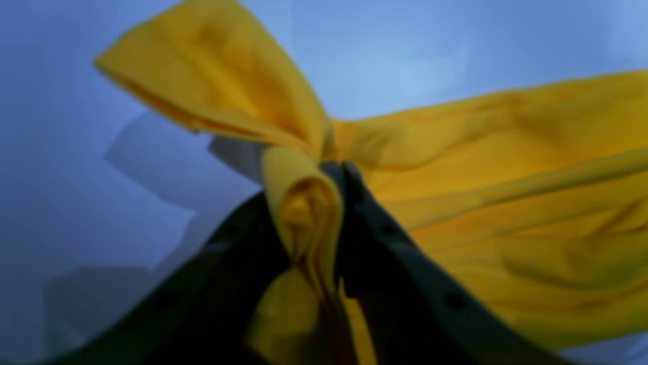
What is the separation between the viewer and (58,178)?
0.555 ft

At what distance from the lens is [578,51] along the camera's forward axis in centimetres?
20.3

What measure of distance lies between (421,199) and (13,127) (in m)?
0.215

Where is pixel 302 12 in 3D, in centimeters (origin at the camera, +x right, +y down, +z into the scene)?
(-1.2, -9.5, 18.4)

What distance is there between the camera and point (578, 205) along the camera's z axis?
0.171m

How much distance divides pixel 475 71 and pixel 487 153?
0.190ft

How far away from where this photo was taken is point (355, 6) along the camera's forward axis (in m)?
0.187

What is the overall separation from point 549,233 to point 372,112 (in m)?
0.114

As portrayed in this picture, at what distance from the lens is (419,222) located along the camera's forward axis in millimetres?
159

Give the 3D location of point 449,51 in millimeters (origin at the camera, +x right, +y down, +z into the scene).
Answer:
(73, -76, 194)

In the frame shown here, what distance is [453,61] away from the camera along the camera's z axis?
0.194 metres

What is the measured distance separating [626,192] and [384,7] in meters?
0.166

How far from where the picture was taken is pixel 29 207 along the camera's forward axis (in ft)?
0.549

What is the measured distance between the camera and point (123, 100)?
6.82 inches

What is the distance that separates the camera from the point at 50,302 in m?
0.172

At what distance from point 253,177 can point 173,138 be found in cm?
4.9

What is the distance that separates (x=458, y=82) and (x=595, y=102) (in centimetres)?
6.9

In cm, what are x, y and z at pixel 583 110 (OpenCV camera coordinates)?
(13.6, -3.8, 17.3)
